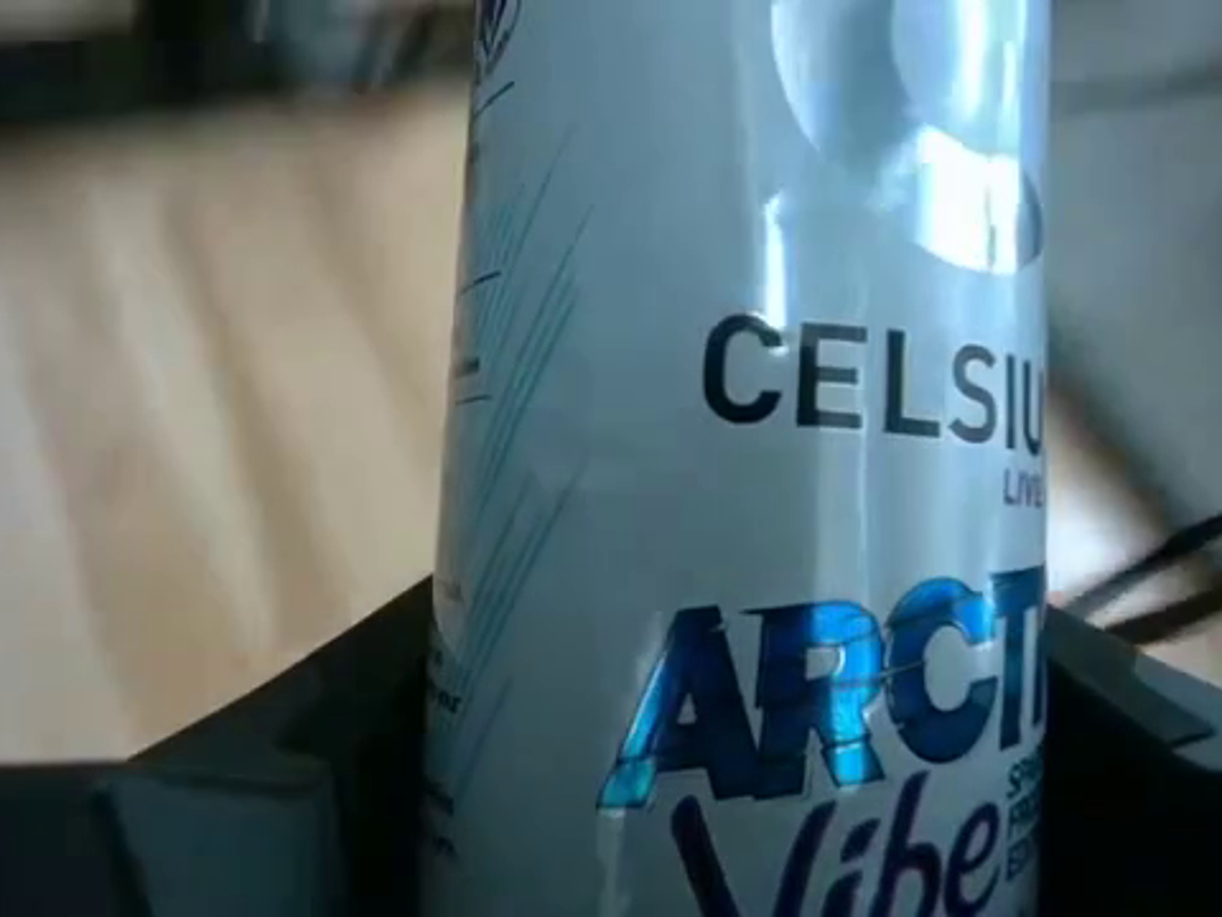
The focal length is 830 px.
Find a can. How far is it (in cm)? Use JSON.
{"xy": [742, 459], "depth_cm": 6.5}
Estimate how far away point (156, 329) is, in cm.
36.6
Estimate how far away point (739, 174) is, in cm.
6.6
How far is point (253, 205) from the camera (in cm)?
41.2
